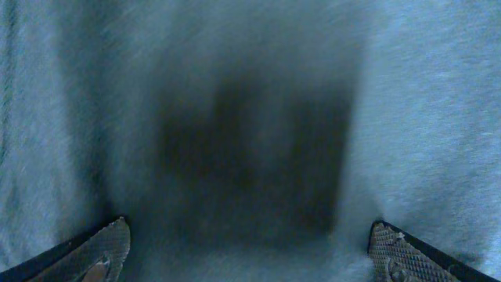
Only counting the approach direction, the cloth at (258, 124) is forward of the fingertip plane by 1.0 centimetres.
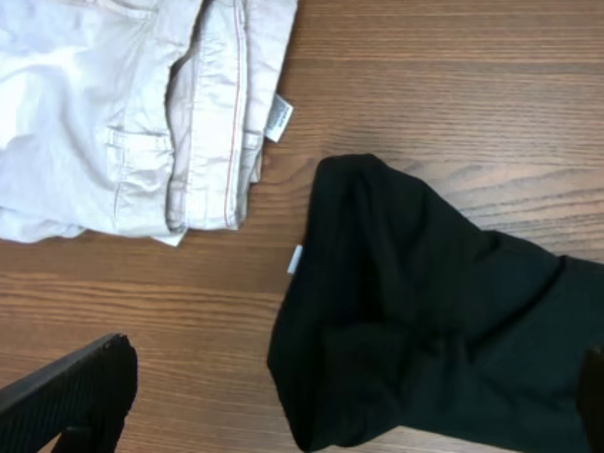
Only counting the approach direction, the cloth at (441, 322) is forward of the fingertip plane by 22.8 centimetres.
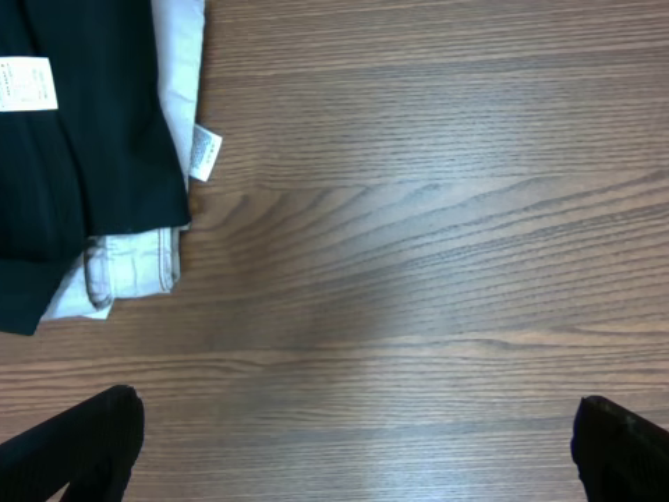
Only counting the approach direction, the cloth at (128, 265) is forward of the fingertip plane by 18.4 centimetres.
